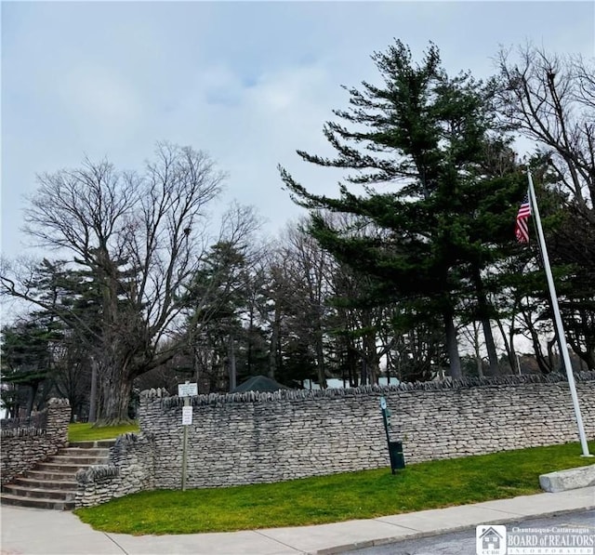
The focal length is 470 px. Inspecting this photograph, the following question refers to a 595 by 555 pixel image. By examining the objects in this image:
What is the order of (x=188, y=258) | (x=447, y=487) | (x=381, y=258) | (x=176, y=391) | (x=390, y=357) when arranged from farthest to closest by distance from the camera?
(x=176, y=391) > (x=390, y=357) > (x=188, y=258) > (x=381, y=258) > (x=447, y=487)

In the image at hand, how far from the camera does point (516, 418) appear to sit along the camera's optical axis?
13039 mm

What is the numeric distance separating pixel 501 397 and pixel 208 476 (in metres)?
8.27

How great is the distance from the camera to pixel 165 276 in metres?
23.1

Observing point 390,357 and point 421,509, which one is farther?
point 390,357

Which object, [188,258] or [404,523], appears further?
[188,258]

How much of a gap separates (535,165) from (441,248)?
5.84 metres

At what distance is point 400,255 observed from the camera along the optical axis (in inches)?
669

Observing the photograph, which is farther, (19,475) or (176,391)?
(176,391)

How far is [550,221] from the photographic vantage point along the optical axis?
13867 millimetres

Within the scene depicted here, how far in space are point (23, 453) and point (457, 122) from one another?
17.7 metres

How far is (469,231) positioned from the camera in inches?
555

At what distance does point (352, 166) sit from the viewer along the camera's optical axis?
1772 cm

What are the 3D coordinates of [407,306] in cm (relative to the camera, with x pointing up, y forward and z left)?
(-95, 1557, -364)

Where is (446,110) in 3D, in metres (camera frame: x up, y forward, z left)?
(5.75, 16.19, -5.13)

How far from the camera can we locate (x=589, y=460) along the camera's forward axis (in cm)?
1026

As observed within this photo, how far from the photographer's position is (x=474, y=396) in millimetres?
13031

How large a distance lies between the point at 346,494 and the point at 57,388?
3948 centimetres

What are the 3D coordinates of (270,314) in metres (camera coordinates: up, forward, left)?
(-2.56, 32.44, 1.89)

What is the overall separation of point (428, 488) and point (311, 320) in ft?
56.3

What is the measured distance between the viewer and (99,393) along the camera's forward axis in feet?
123

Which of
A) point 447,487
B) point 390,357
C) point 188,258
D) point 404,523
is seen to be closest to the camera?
point 404,523

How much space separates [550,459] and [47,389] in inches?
1664
